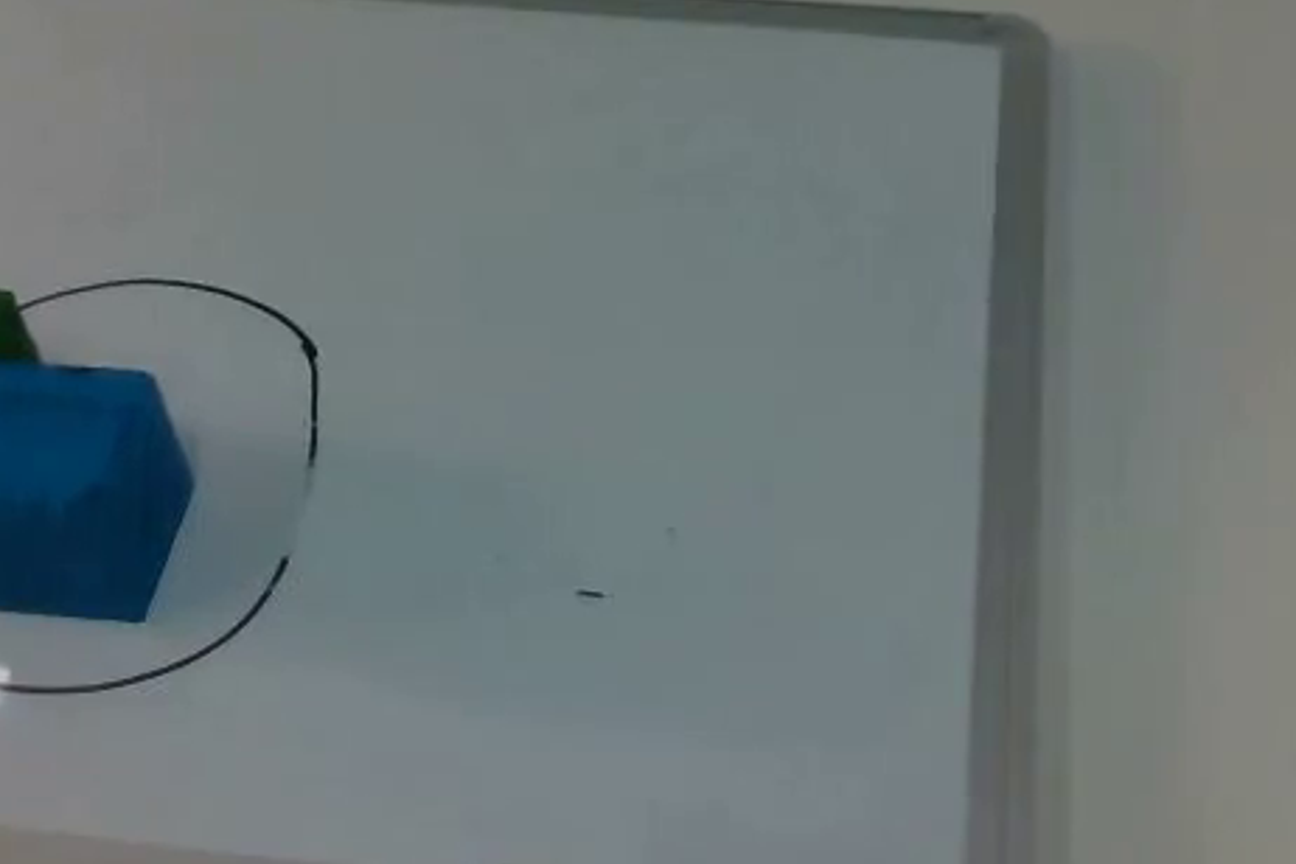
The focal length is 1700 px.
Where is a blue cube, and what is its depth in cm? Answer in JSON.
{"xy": [51, 495], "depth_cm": 43.1}
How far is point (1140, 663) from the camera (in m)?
0.46
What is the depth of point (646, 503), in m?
0.49
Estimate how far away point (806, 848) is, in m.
0.42
